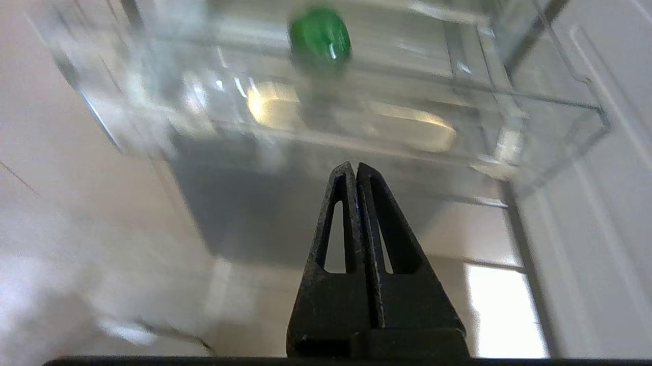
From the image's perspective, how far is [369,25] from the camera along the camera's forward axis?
0.498 metres

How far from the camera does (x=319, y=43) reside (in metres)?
0.406

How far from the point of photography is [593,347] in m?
0.260

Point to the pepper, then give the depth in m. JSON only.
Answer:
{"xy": [320, 36], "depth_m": 0.403}

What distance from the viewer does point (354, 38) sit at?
496mm

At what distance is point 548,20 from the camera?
35.9 cm

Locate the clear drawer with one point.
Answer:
[549, 132]

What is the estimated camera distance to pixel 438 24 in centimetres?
50.1

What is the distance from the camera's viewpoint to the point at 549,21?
14.02 inches
